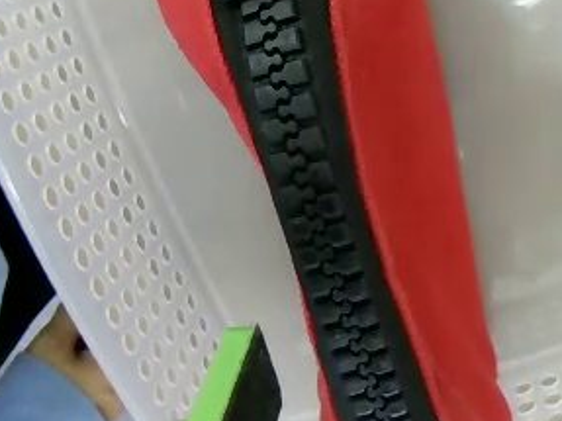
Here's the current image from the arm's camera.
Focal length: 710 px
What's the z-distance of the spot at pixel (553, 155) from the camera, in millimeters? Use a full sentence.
Relative to the camera, the spot at pixel (553, 155) sits at a depth of 260 millimeters.
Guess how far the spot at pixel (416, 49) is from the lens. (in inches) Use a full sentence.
Along the camera's viewing axis, the spot at pixel (416, 49) is 8.2 inches out.
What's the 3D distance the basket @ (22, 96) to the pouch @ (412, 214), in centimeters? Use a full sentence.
Measured in 3D, the distance from the basket @ (22, 96) to the pouch @ (412, 214) is 13.8 centimeters.
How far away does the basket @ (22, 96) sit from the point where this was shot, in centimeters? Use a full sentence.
The basket @ (22, 96) is at a depth of 23.5 centimeters.
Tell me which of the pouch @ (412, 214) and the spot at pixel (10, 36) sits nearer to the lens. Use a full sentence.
When the pouch @ (412, 214) and the spot at pixel (10, 36) are compared by distance to the camera, the closer is the pouch @ (412, 214).
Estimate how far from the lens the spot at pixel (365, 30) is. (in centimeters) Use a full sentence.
The depth of the spot at pixel (365, 30) is 17.3 centimeters.
